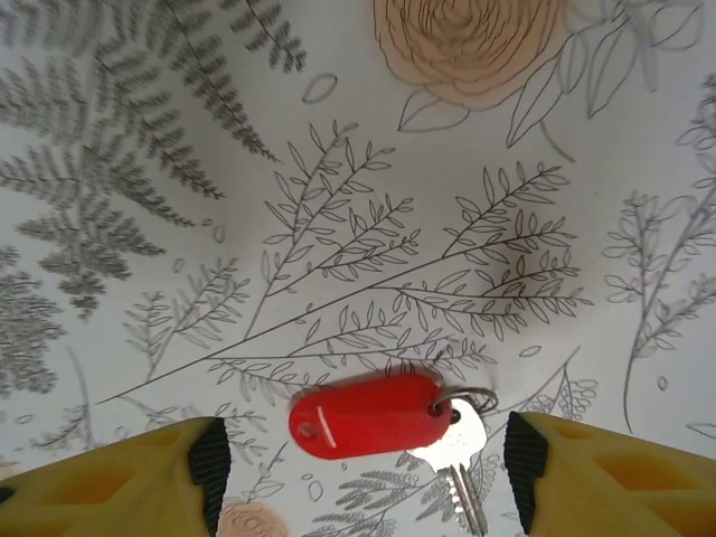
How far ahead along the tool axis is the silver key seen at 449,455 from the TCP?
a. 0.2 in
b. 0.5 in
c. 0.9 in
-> c
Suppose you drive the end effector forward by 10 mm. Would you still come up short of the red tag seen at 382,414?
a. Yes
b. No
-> a
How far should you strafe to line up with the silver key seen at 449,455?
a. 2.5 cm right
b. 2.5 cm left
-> a
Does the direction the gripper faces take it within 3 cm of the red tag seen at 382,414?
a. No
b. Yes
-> b
